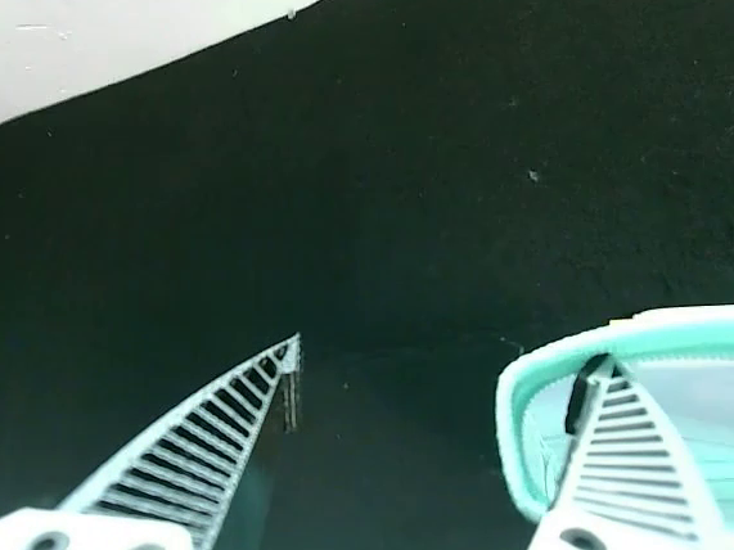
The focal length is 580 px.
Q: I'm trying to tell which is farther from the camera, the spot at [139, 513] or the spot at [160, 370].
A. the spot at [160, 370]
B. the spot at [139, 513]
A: A. the spot at [160, 370]
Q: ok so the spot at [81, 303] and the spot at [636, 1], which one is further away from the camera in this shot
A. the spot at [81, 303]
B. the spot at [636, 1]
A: A. the spot at [81, 303]
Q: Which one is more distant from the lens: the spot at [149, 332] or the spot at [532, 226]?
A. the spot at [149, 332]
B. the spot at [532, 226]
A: A. the spot at [149, 332]
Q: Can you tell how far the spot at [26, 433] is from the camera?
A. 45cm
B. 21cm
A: A. 45cm
